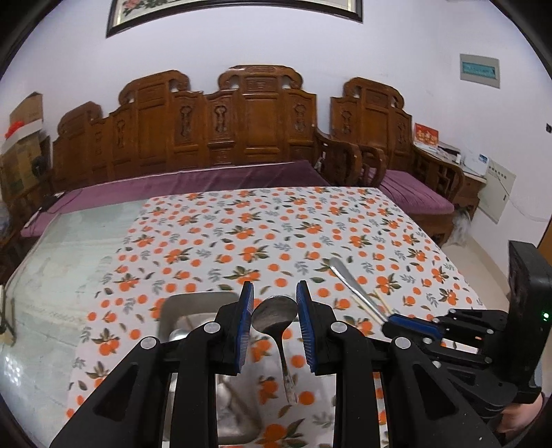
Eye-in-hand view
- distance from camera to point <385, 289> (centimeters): 36
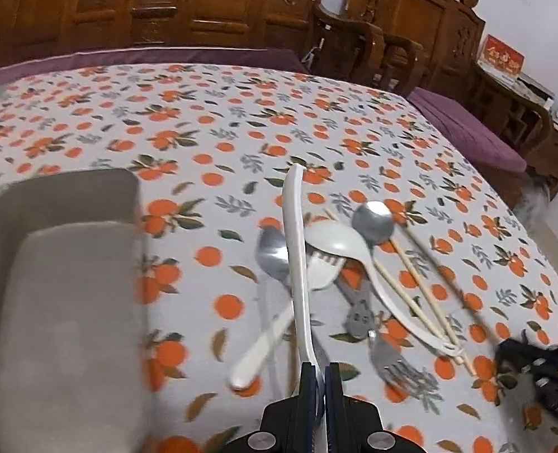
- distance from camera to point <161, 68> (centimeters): 57
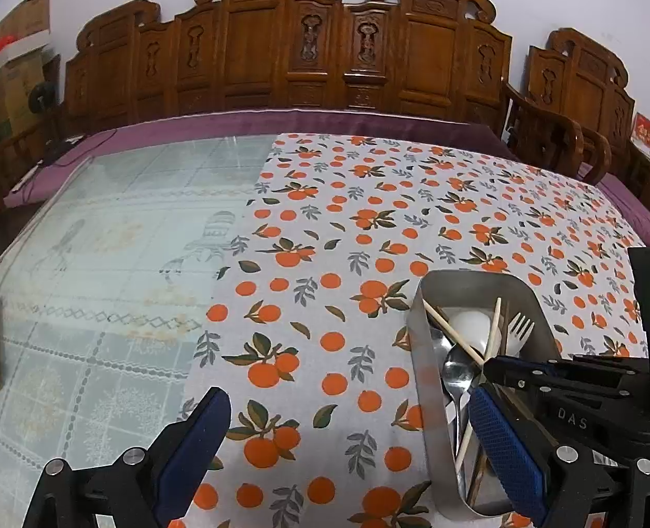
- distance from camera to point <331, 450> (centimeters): 21
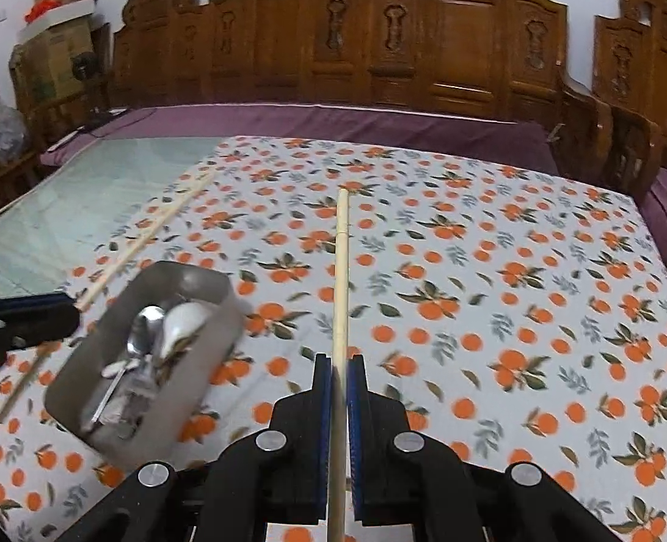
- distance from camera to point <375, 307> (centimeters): 39
